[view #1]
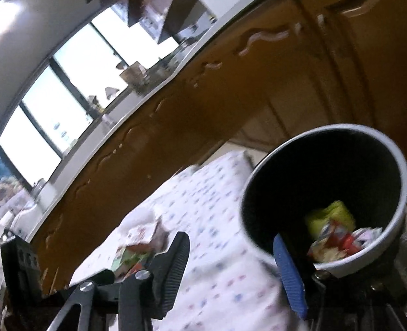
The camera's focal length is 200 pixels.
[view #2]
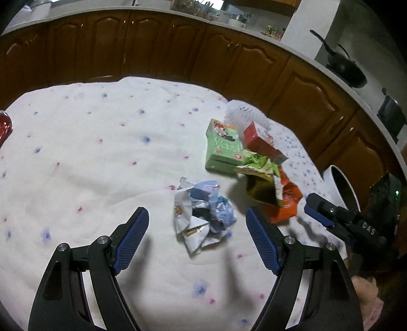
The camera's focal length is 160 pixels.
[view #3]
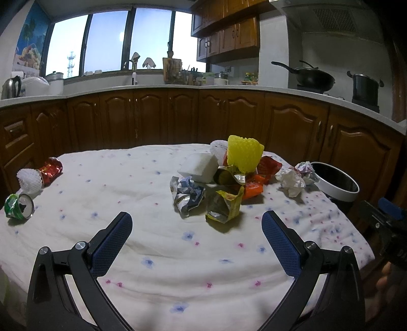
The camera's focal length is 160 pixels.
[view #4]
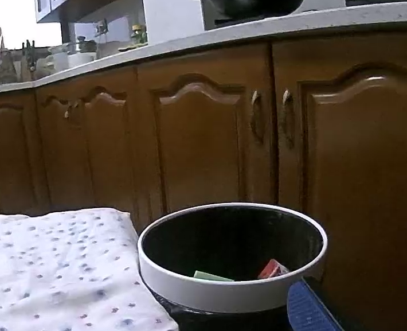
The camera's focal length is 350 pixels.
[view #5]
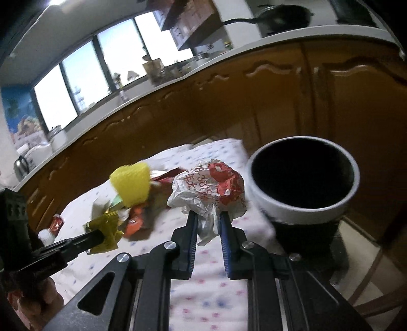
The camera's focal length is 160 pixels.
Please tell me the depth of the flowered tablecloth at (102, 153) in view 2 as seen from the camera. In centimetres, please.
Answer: It's 18.1 cm away.
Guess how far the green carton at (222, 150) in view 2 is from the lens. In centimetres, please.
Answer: Depth: 20.6 cm.
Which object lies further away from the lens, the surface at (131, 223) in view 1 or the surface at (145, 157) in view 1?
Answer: The surface at (145, 157) in view 1, I'd say.
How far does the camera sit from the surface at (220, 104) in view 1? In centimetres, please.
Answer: The surface at (220, 104) in view 1 sits about 119.4 cm away.
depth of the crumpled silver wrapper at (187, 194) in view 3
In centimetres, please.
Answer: It's 25.5 cm away.
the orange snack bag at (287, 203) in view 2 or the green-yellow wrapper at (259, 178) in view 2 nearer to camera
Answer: The green-yellow wrapper is nearer.
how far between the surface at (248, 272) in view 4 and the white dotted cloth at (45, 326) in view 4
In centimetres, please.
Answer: They're about 29.2 cm apart.
